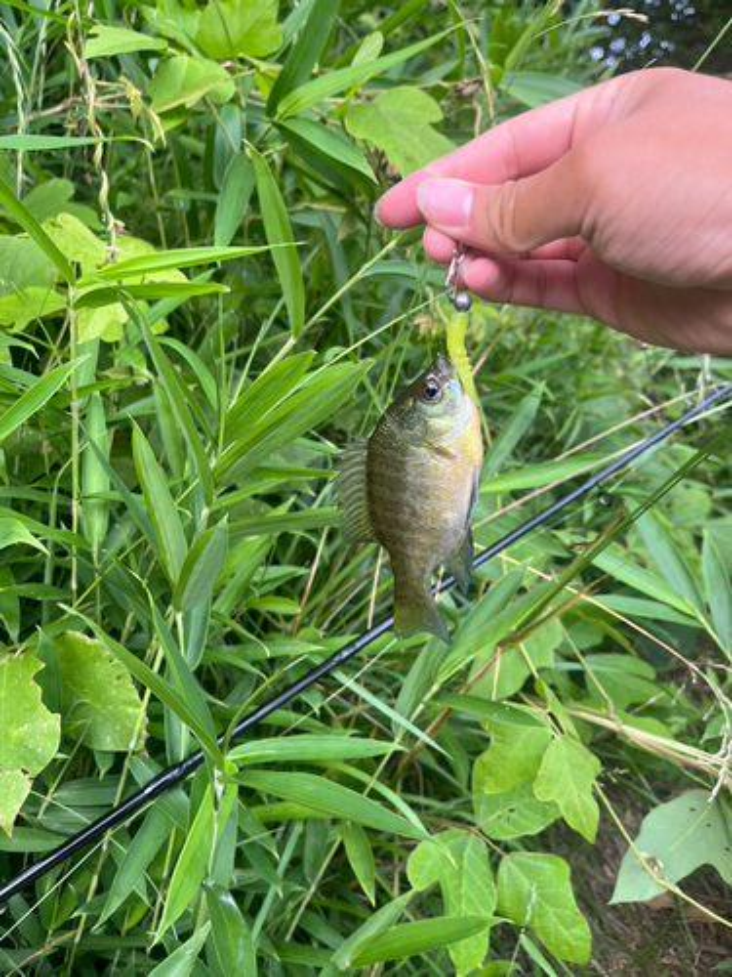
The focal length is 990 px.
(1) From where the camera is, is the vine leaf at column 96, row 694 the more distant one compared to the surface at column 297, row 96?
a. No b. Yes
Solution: a
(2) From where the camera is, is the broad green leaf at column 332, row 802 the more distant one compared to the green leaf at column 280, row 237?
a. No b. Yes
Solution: a
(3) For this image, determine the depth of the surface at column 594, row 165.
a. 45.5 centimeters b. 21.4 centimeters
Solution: a
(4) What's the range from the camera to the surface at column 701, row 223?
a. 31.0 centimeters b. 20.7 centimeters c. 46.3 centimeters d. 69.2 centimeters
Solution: c
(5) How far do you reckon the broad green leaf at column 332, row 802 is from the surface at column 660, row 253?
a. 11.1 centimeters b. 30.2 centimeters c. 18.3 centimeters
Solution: b
